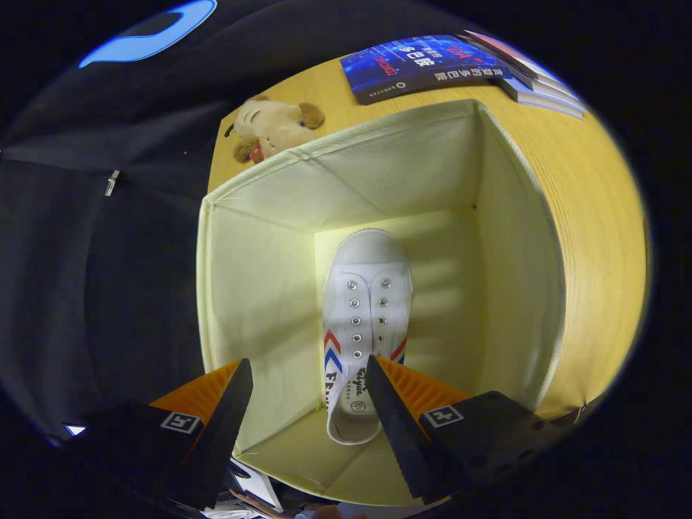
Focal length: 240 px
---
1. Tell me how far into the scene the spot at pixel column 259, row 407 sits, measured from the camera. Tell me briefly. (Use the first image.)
Somewhere near 167 mm.
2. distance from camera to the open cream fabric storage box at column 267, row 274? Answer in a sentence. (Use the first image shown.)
That's 209 mm.
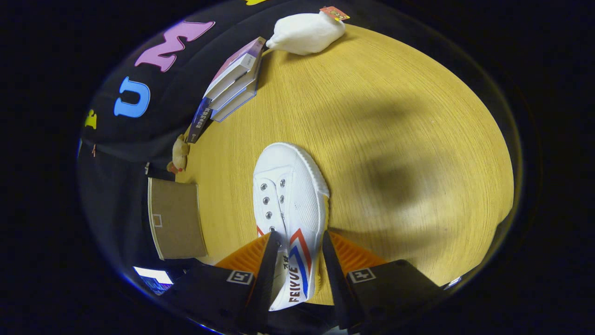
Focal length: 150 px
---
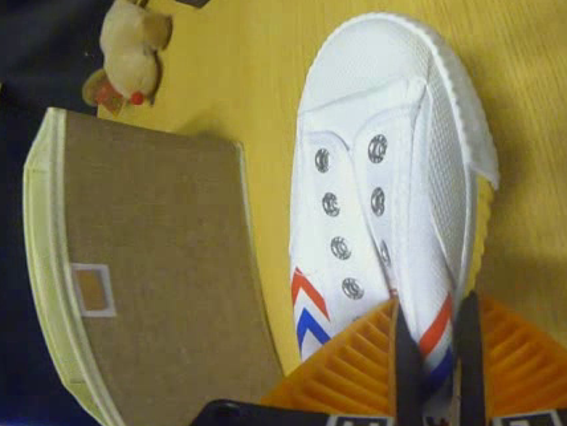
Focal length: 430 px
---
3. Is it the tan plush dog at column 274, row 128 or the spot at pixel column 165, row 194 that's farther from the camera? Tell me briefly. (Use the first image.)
The spot at pixel column 165, row 194.
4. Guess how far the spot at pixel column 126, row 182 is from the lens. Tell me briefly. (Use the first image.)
Roughly 496 mm from the viewpoint.
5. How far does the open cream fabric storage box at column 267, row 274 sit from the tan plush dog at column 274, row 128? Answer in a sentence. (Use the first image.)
It's about 265 mm.
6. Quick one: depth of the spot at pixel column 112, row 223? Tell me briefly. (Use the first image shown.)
466 mm, roughly.
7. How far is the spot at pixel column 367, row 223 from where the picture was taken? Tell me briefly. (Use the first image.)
Estimated at 262 mm.
